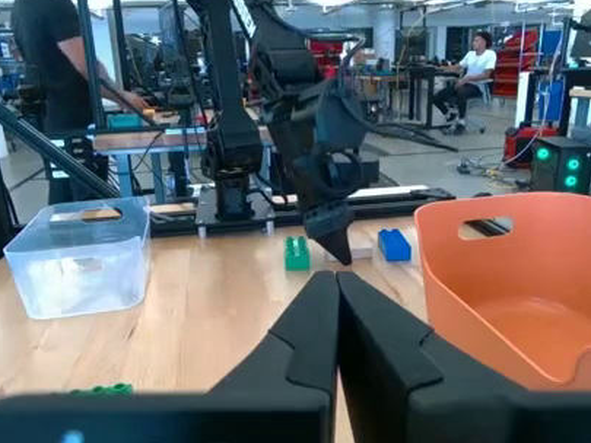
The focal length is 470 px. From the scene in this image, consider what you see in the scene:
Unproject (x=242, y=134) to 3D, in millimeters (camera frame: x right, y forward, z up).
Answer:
(-78, 704, 130)

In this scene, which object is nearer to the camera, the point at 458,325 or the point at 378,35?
the point at 458,325

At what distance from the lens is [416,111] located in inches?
210.07

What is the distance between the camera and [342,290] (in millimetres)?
94

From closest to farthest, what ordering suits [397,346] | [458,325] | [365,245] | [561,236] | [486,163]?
1. [397,346]
2. [458,325]
3. [561,236]
4. [365,245]
5. [486,163]

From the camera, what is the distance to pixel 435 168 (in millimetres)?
4278

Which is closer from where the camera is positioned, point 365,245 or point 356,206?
point 365,245

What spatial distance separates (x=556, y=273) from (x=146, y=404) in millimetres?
516

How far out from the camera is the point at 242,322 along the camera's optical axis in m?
0.48

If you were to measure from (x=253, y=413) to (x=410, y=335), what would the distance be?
0.04 meters

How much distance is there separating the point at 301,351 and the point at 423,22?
18.342ft

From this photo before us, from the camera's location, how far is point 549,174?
132.89 inches

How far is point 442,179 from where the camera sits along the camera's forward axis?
3901mm

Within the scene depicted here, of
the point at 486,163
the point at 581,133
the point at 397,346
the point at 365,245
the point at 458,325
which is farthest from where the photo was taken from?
the point at 486,163

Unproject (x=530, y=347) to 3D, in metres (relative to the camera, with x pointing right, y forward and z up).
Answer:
(0.210, 0.421, -0.112)

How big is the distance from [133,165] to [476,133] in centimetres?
431.8

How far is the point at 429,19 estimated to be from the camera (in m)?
5.11

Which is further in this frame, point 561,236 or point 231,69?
point 231,69

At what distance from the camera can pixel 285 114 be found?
0.55 m

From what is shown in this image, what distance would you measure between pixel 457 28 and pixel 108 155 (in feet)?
14.70

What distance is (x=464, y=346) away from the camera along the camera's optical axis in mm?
371

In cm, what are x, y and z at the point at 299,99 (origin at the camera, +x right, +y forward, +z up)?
(0.5, 53.2, 13.8)

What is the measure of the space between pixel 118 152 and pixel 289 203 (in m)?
1.31
